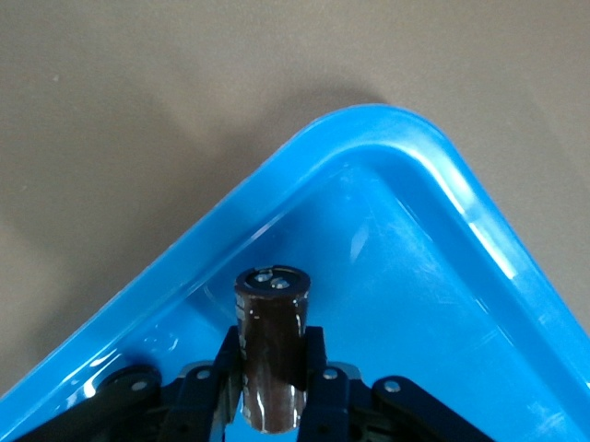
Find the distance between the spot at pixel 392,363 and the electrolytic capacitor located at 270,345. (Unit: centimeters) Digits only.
7.8
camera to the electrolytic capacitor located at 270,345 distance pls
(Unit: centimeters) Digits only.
12.9
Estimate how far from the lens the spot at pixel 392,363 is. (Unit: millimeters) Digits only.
176
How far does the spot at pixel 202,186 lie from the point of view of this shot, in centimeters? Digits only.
15.3
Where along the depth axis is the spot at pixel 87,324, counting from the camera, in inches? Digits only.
5.3
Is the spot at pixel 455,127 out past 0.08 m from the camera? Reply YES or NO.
YES.
